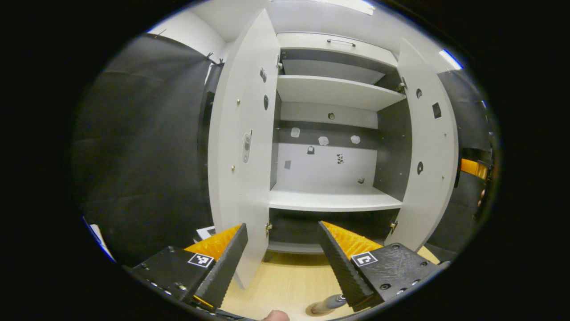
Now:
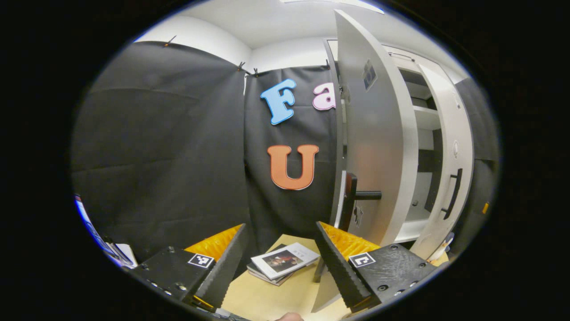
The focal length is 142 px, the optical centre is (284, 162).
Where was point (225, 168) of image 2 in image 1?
[179, 146]
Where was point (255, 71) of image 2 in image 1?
[220, 61]
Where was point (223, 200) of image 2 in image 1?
[176, 177]
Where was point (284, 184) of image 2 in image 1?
hidden
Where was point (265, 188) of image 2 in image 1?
hidden
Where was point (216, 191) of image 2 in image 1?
[169, 168]
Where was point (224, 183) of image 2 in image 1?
[177, 161]
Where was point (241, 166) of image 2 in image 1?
[194, 146]
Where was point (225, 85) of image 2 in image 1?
[191, 73]
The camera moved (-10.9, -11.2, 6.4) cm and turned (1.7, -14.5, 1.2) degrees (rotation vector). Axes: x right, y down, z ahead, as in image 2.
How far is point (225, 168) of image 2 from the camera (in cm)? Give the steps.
Match in image 1: (179, 146)
Lens distortion: too large to triangulate
Depth ≈ 76.1 cm
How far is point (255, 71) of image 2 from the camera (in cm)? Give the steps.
Match in image 1: (220, 61)
Lens distortion: too large to triangulate
Depth ≈ 89.4 cm
